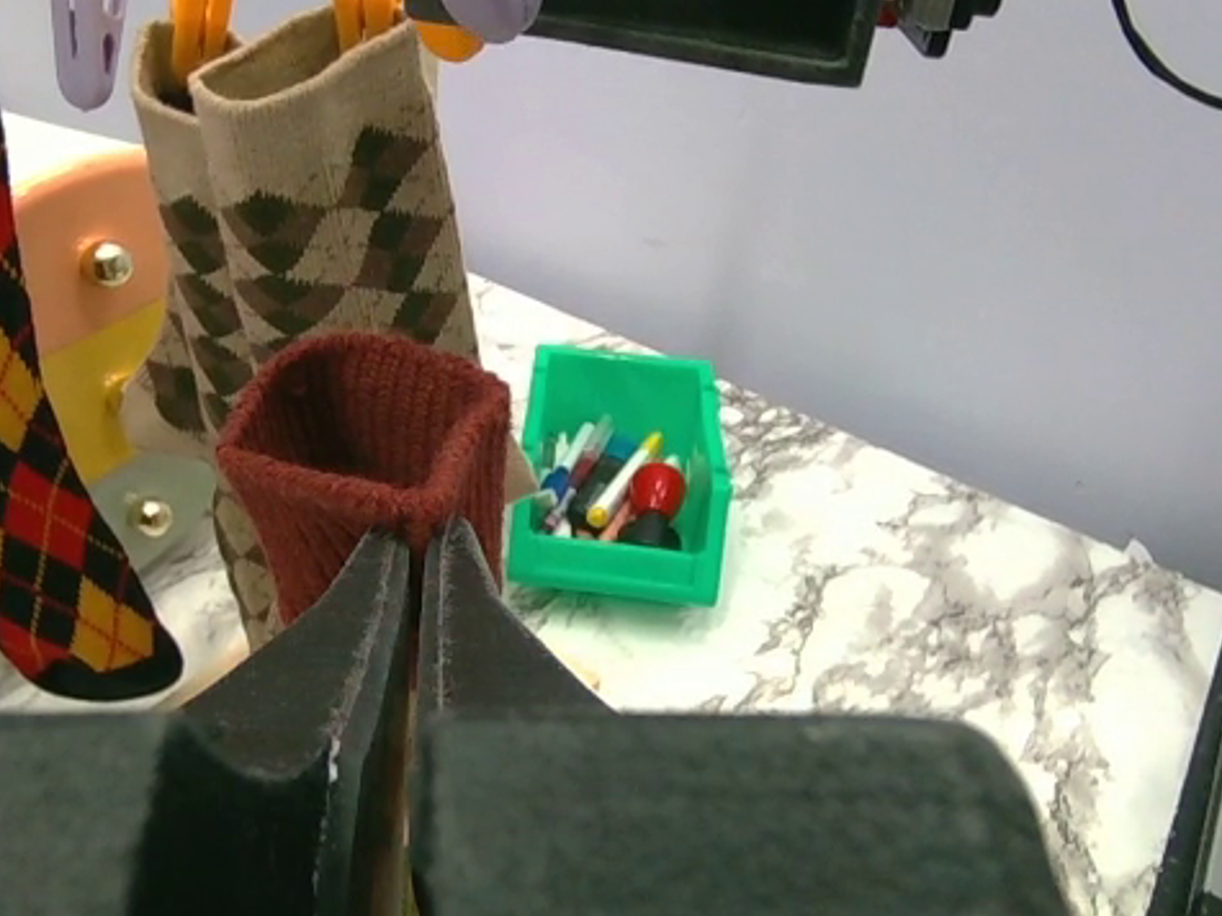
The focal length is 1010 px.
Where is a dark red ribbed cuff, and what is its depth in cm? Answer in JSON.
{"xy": [364, 433], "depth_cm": 17.9}
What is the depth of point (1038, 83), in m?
0.635
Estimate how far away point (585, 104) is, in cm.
85.0
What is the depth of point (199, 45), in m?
0.290
